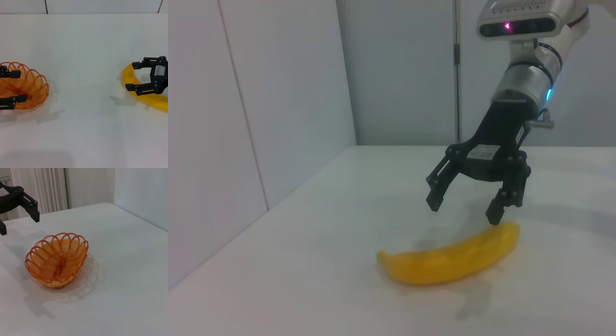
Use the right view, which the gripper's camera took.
Query: Is it more than 86 cm from the camera to the banana at pixel column 448, row 259?
Result: no
Query: Is it more than 200 cm from the camera to the spot at column 356, row 12?
Result: no
Query: Is it more than 70 cm from the camera to the spot at column 463, row 247?
Result: no
Query: Is it more than 29 cm from the camera to the spot at column 314, row 200?
Result: yes
Query: Is it more than 25 cm from the camera to the spot at column 301, row 311?
Result: yes
Query: Is it more than 30 cm from the camera to the spot at column 405, row 196?
Result: yes
Query: Estimate depth: the spot at column 507, row 226.
Result: 53.3 cm
